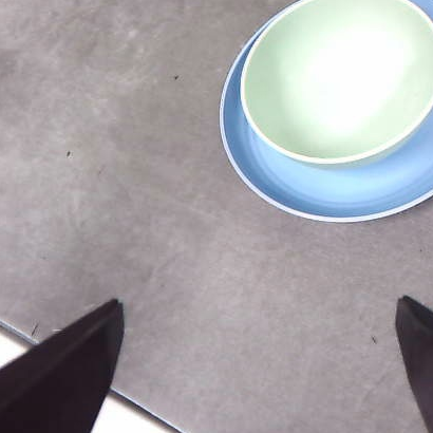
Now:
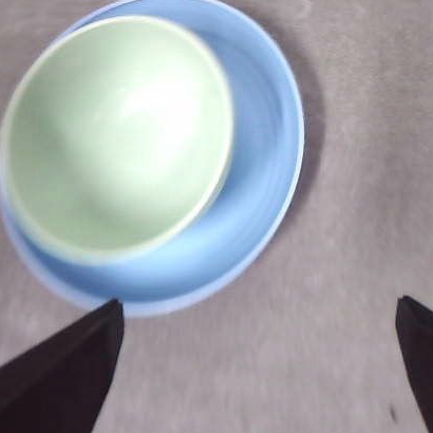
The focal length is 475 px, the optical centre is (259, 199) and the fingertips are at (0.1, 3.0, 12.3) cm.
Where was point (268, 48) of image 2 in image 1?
out of view
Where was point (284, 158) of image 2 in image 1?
out of view
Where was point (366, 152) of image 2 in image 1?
out of view
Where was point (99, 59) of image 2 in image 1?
[324, 23]
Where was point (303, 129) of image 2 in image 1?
out of view
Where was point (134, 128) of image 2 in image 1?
[333, 85]
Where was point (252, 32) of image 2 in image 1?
out of view
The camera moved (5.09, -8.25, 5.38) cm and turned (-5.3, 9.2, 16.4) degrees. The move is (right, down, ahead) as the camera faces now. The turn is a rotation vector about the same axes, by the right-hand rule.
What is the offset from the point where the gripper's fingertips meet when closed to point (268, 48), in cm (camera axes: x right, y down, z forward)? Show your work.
In image 1: out of view, so can't triangulate
Depth ~ 29.1 cm
Right of the camera = (x - centre x) * depth / focal length = (268 - 259) * 29.1 / 475 = 0.6 cm
Down from the camera = (y - centre y) * depth / focal length = (48 - 199) * 29.1 / 475 = -9.3 cm
Offset = (right, down, depth) - fingertips = (0.6, -9.3, 29.1) - (0.1, 3.0, 12.3) = (0.5, -12.3, 16.8) cm
Is that point where the fingertips would close? no
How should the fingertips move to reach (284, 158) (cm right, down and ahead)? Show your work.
In image 1: out of view, so can't triangulate
Depth ~ 28.9 cm
Right of the camera = (x - centre x) * depth / focal length = (284 - 259) * 28.9 / 475 = 1.5 cm
Down from the camera = (y - centre y) * depth / focal length = (158 - 199) * 28.9 / 475 = -2.5 cm
Offset = (right, down, depth) - fingertips = (1.5, -2.5, 28.9) - (0.1, 3.0, 12.3) = (1.4, -5.5, 16.6) cm
Is that point where the fingertips would close? no
